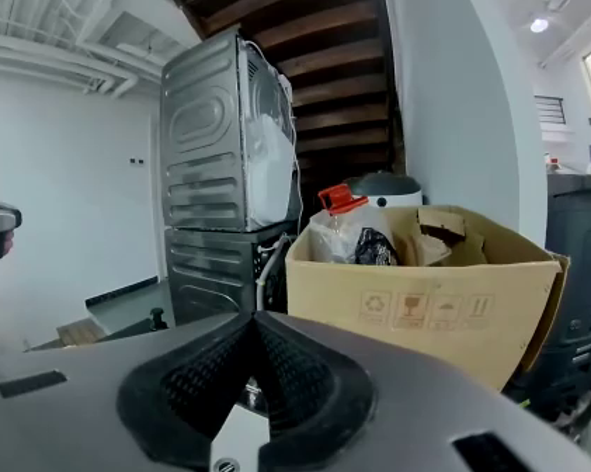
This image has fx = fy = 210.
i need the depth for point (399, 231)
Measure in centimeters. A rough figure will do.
80
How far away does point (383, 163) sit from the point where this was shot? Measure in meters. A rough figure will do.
2.23
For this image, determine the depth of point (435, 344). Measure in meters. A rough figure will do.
0.35
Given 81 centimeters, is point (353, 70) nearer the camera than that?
No
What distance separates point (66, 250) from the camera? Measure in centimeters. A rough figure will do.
125
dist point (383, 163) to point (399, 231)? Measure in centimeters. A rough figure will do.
172
